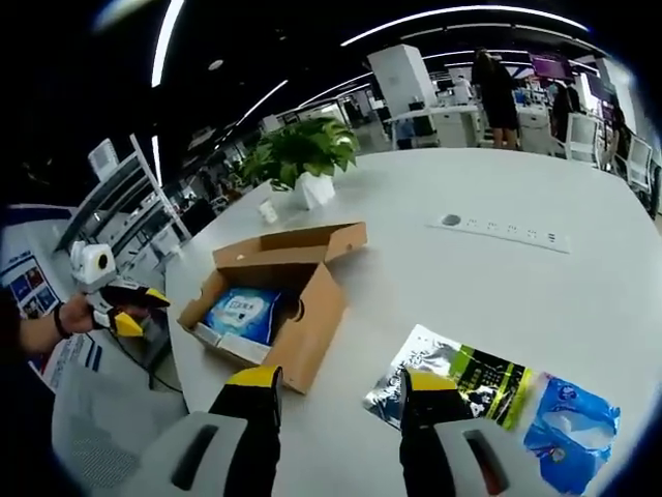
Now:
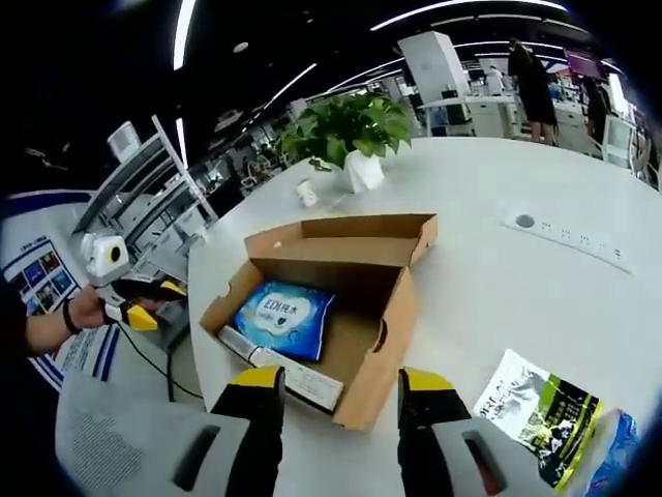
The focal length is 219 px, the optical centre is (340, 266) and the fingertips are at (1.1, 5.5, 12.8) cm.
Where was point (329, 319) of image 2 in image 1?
[277, 311]
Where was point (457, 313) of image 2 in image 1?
[378, 299]
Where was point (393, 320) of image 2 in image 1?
[309, 301]
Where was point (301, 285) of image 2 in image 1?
[257, 288]
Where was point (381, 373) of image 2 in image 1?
[304, 341]
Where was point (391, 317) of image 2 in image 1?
[307, 298]
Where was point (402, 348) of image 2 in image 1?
[327, 327]
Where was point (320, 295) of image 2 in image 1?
[270, 294]
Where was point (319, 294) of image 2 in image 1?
[269, 293]
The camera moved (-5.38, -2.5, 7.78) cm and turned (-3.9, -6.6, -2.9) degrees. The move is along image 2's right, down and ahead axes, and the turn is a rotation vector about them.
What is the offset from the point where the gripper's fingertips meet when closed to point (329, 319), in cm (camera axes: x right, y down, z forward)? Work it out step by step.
Same point in image 1: (277, 311)
Lens distortion: too large to triangulate
Estimated depth ≈ 31.5 cm
Right of the camera = (x − centre x) × depth / focal length = (329 − 340) × 31.5 / 219 = -1.6 cm
Down from the camera = (y − centre y) × depth / focal length = (319 − 266) × 31.5 / 219 = 7.6 cm
Offset = (right, down, depth) − fingertips = (-1.6, 7.6, 31.5) − (1.1, 5.5, 12.8) = (-2.7, 2.1, 18.7) cm
Between the fingers? no
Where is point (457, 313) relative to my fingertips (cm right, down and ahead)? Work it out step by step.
Same point in image 1: (378, 299)
Lens distortion: too large to triangulate
Estimated depth ≈ 23.9 cm
Right of the camera ≈ 14.5 cm
Down from the camera ≈ 5.8 cm
Offset = (right, down, depth) − fingertips = (14.5, 5.8, 23.9) − (1.1, 5.5, 12.8) = (13.4, 0.3, 11.1) cm
Between the fingers? no
